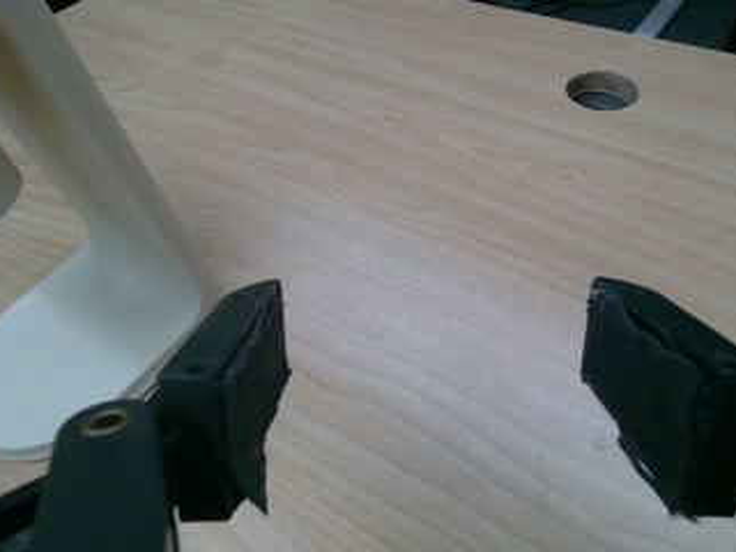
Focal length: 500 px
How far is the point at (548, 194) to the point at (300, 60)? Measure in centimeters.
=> Around 25.0 centimeters.
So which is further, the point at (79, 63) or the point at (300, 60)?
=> The point at (300, 60).
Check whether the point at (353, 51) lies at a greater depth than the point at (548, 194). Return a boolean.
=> True
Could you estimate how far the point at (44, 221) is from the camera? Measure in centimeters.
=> Around 34.1 centimeters.
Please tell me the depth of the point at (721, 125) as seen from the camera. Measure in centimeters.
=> Around 31.3 centimeters.
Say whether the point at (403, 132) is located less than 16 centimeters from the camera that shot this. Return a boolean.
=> False
